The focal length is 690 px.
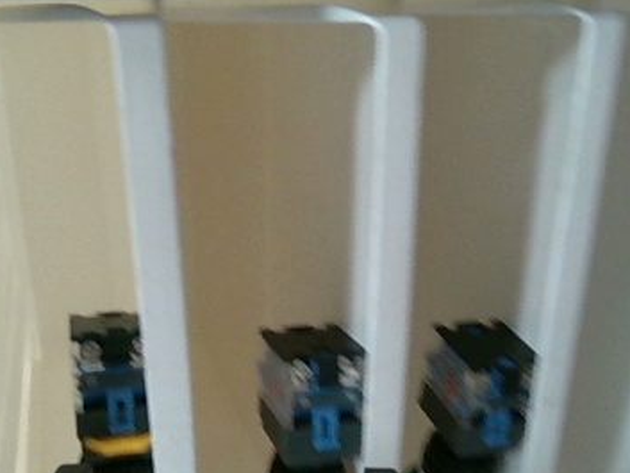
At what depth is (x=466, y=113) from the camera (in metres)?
0.231

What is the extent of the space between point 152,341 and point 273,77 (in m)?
0.094

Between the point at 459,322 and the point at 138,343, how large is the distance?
0.124 meters

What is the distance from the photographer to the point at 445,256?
0.254 meters

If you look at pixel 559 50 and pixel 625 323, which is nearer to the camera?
pixel 559 50

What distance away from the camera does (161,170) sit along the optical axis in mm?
160

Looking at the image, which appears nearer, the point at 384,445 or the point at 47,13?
the point at 47,13

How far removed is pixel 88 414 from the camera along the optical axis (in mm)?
210

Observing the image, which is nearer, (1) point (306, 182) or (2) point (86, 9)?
(2) point (86, 9)

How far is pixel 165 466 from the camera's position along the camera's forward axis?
7.14 inches

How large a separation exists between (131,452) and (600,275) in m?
0.189

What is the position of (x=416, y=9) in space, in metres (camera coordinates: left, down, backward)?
(-0.027, -0.060, -0.188)

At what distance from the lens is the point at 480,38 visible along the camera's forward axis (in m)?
0.215

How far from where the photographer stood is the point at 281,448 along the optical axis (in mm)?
234

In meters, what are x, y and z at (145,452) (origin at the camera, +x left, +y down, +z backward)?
(0.053, 0.067, -0.210)

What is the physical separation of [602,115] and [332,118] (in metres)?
0.081

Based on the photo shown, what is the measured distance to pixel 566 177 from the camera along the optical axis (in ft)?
0.736

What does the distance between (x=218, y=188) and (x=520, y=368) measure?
0.123 m

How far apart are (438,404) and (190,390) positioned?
121mm

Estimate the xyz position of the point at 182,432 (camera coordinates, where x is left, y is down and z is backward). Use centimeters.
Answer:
(3.5, 5.2, -17.9)

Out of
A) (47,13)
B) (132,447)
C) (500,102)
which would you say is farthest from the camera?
(500,102)

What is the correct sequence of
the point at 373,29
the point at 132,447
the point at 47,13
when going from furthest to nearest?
the point at 132,447 > the point at 373,29 > the point at 47,13

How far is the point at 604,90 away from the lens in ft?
0.697
